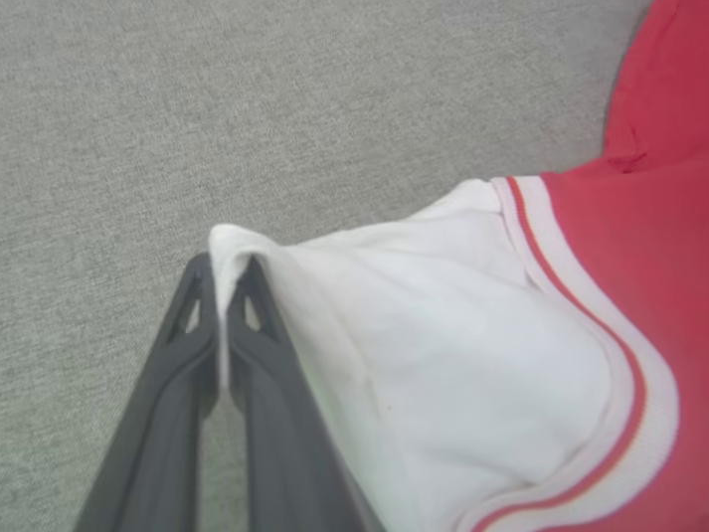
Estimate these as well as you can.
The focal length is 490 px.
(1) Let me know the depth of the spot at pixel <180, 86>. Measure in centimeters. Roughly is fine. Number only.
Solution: 20
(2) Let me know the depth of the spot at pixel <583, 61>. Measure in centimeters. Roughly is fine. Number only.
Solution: 24
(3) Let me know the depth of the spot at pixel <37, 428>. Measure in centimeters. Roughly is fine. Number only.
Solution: 13
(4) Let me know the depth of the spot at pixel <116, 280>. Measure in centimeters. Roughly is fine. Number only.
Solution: 15
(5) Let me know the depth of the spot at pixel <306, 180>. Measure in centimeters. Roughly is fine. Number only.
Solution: 18
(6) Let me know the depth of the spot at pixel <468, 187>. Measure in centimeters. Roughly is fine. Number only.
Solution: 19
